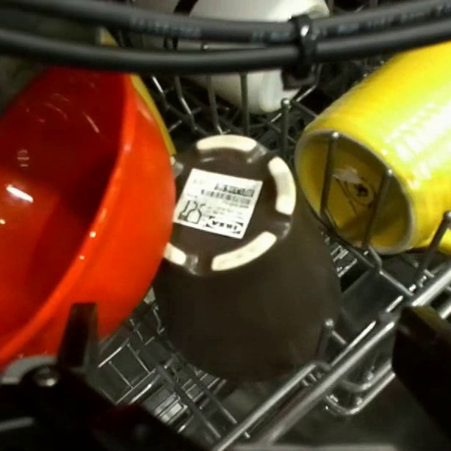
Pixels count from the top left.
Input: Would a gripper nudging the red bowl located at (44, 214) straight to the image's vertical midline push it left or right?
Output: right
Input: If I poke the red bowl located at (44, 214) on its right side, will it slide toward the centre of the photo?
Output: no
